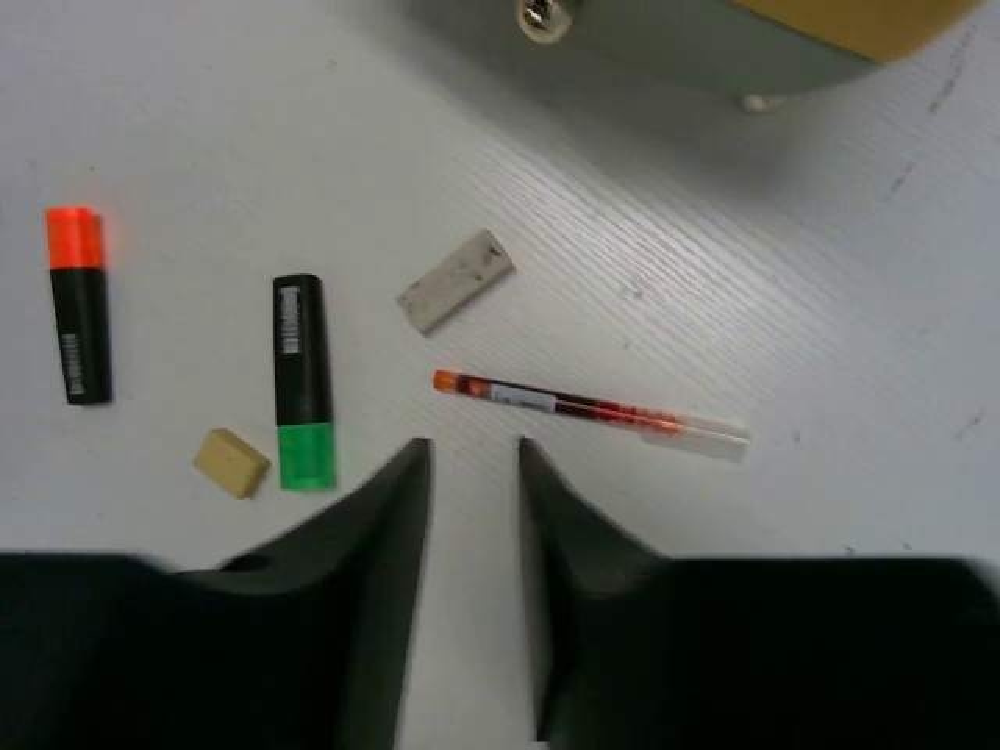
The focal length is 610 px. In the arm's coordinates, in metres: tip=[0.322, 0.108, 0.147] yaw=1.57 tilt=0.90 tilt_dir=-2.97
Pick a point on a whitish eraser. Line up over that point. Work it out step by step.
Whitish eraser: at (480, 261)
Going straight down, the gripper lands at: (549, 419)
Gap right in the image ≈ -0.031 m
Gap up in the image ≈ 0.071 m
Image right, in the arm's axes = (cos(yaw), sin(yaw)) = (cos(1.57), sin(1.57)) = (0.001, 1.000)
Image up, in the arm's axes = (-sin(yaw), cos(yaw)) = (-1.000, 0.001)
Move = gap right · image right + gap up · image up = -0.031 · (0.001, 1.000) + 0.071 · (-1.000, 0.001) = (-0.071, -0.031) m
Goal = tip + move = (0.322, 0.108) + (-0.071, -0.031) = (0.251, 0.077) m
Distance to move = √((-0.071)² + (-0.031)²) = 0.077 m
Lined up before the move (within 0.02 m)? 0.077 ≥ 0.02, so no
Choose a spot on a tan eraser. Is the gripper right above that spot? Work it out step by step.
Tan eraser: at (227, 460)
Going straight down, the gripper lands at: (549, 419)
Gap right in the image ≈ -0.162 m
Gap up in the image ≈ -0.024 m
Image right, in the arm's axes = (cos(yaw), sin(yaw)) = (cos(1.57), sin(1.57)) = (0.001, 1.000)
Image up, in the arm's axes = (-sin(yaw), cos(yaw)) = (-1.000, 0.001)
Move = gap right · image right + gap up · image up = -0.162 · (0.001, 1.000) + (-0.024) · (-1.000, 0.001) = (0.024, -0.162) m
Goal = tip + move = (0.322, 0.108) + (0.024, -0.162) = (0.346, -0.054) m
Distance to move = √(0.024² + (-0.162)²) = 0.164 m
Lined up (within 0.02 m)? 0.164 ≥ 0.02, so no
